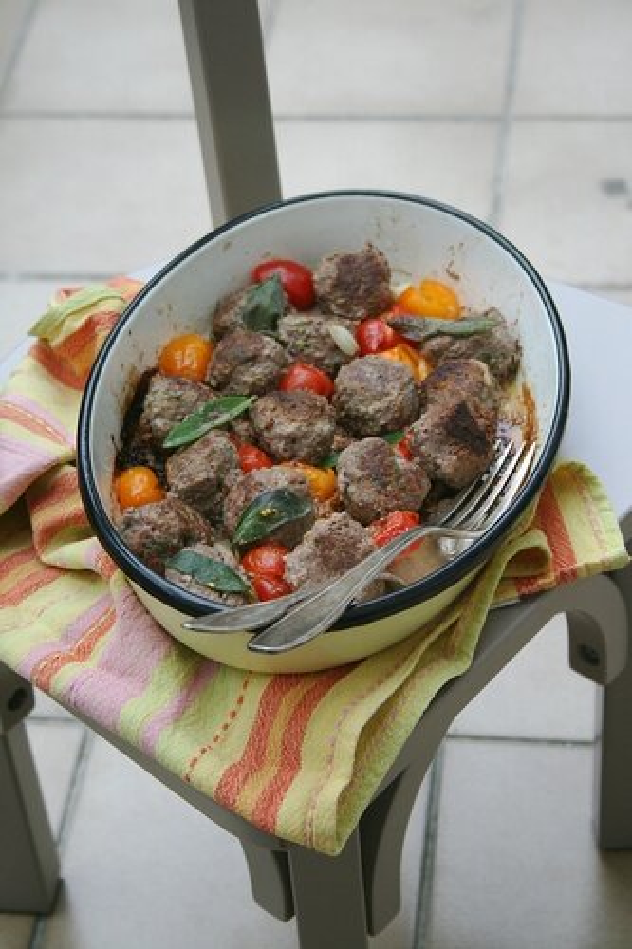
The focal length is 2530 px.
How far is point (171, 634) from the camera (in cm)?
118.7
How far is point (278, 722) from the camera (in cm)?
115.0
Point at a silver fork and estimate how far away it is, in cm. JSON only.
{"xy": [445, 526], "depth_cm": 116.6}
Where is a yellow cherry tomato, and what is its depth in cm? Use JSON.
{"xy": [429, 300], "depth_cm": 129.1}
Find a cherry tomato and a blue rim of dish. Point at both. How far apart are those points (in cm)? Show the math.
Cherry tomato: at (289, 279), depth ≈ 129.7 cm
Blue rim of dish: at (393, 596), depth ≈ 111.8 cm
Difference in the image plane ≈ 16.1 cm
Depth difference = 129.7 - 111.8 = 17.9 cm
Straight-line distance = √(difference in the image plane² + depth difference²) = √(16.1² + 17.9²) = 24.1 cm
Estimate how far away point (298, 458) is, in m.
1.214
